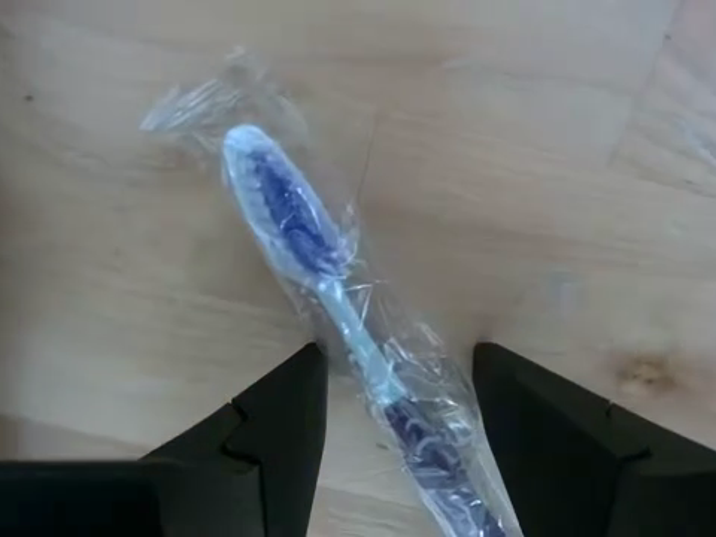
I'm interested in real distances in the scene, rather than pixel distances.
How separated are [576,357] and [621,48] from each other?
0.201 ft

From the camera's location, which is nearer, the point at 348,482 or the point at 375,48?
the point at 375,48

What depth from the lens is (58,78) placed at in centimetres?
9.1

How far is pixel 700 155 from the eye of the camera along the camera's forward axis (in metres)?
0.089

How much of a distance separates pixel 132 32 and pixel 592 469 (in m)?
0.103

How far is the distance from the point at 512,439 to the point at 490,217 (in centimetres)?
4.2

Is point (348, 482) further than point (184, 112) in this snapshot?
Yes

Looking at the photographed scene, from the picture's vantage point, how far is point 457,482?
11.7cm

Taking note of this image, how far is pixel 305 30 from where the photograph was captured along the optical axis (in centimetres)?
8.6

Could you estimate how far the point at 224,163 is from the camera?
0.094 m

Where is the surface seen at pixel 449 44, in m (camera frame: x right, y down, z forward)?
(0.016, -0.040, 0.085)

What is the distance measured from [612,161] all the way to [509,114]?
0.071 feet

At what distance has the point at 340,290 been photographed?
102 millimetres

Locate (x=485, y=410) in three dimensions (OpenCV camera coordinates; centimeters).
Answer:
(2.6, 3.0, 10.0)

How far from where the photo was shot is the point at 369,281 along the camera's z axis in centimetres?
10.1

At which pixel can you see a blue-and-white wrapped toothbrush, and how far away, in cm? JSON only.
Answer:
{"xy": [322, 276], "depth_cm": 10.1}

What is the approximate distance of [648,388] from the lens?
0.349 ft
